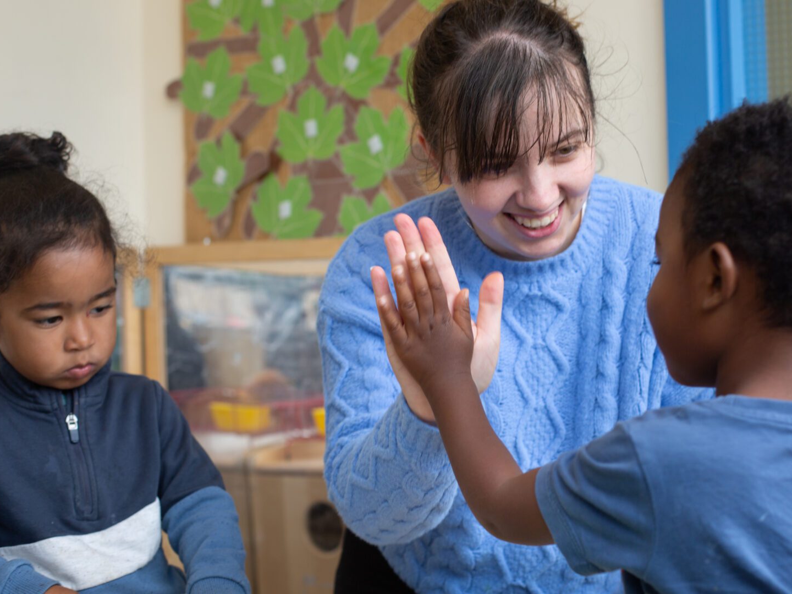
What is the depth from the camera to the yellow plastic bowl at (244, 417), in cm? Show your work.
Opposite edges: (211, 415), (272, 420)
True span across the line of sight ~ 15.0 cm
Span in the image = sqrt((272 - 211)**2 + (420 - 415)**2) = 61 px
Focal length ~ 870 px
Distance from the camera = focal length * true span / span in the image = 870 * 15.0 / 61 = 213.9 cm
